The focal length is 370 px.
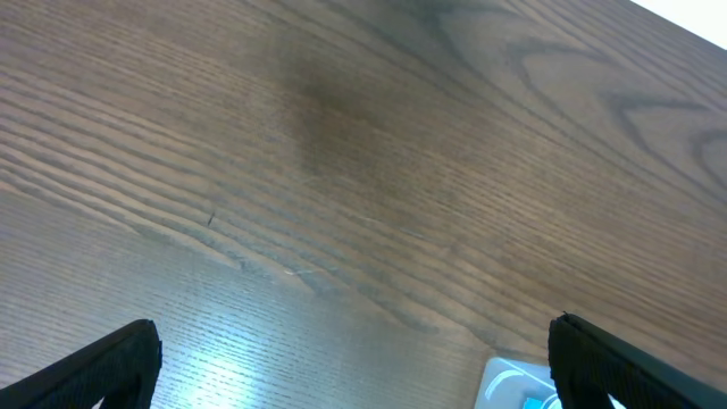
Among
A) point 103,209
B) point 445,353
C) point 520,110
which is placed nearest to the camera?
point 103,209

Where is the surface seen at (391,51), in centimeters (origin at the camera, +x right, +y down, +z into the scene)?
(2.1, -12.9, 30.9)

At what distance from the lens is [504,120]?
32.4cm

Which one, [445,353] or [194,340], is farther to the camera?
[445,353]

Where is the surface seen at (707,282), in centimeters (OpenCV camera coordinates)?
(32.9, 7.5, 35.3)

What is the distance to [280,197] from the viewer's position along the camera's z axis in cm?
28.8

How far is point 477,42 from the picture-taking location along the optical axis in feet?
1.060

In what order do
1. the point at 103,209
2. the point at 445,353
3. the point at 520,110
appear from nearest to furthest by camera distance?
the point at 103,209 < the point at 445,353 < the point at 520,110

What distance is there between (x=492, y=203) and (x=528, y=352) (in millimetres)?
133

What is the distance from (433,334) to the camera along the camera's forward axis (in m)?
0.304

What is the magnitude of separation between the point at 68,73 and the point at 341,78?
19.9cm

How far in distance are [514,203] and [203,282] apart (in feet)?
0.857

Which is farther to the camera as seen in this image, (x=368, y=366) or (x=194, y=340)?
(x=368, y=366)

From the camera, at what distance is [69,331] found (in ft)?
0.846

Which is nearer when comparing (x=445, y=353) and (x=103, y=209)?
(x=103, y=209)

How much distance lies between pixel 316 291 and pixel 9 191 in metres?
0.226

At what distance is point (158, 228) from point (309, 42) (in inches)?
7.31

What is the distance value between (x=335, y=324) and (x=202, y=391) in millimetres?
108

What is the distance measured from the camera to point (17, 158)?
25.7 cm

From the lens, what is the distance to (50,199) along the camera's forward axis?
0.259 m

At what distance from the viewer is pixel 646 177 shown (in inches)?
13.66

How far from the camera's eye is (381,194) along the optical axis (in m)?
0.301

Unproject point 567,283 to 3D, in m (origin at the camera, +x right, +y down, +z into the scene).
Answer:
(0.179, 0.070, 0.327)
